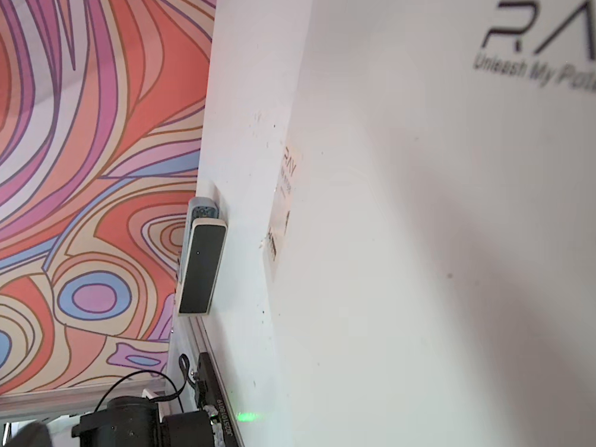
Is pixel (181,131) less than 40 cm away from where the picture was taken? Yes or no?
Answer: no
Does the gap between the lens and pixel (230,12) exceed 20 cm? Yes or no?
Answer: yes
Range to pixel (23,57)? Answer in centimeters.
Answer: 46.2
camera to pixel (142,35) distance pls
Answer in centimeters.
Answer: 51.4
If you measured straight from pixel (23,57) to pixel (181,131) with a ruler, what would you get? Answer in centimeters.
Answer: 22.8
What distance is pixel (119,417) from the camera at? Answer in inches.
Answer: 15.0
